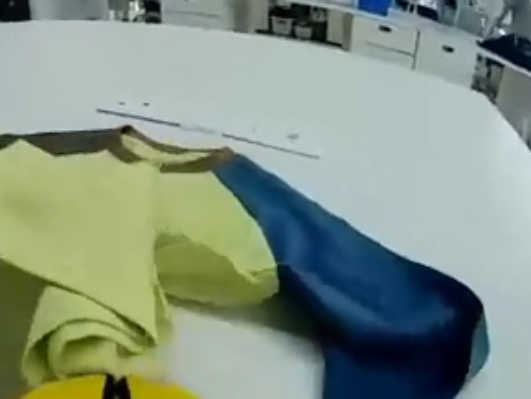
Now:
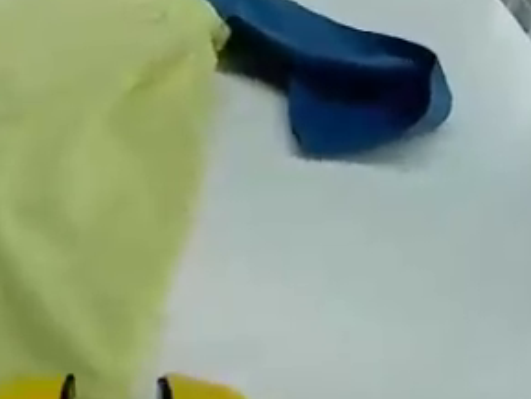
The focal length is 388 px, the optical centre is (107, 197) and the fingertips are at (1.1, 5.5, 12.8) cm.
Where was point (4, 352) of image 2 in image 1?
out of view
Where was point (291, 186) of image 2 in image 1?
out of view
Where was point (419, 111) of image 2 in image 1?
[459, 383]
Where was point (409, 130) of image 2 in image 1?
out of view
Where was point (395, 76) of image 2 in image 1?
[439, 339]
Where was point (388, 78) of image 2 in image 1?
[432, 342]
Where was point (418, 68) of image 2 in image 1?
[460, 322]
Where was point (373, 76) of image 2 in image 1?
[419, 343]
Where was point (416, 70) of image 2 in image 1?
[459, 325]
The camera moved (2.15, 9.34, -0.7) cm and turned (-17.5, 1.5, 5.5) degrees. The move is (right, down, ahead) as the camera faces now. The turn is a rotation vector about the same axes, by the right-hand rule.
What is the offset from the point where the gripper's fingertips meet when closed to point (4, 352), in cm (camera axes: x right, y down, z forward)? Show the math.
Match in image 1: out of view, so can't triangulate
Depth ≈ 14.4 cm
Right of the camera ≈ -4.2 cm
Down from the camera ≈ 6.3 cm
Offset = (right, down, depth) - fingertips = (-4.2, 6.3, 14.4) - (1.1, 5.5, 12.8) = (-5.3, 0.8, 1.6) cm
Between the fingers? no
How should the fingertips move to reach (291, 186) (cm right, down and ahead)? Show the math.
Match in image 1: out of view, so can't triangulate
Depth ≈ 17.8 cm
Right of the camera ≈ 9.2 cm
Down from the camera ≈ -0.5 cm
Offset = (right, down, depth) - fingertips = (9.2, -0.5, 17.8) - (1.1, 5.5, 12.8) = (8.1, -6.0, 5.0) cm
Between the fingers? no
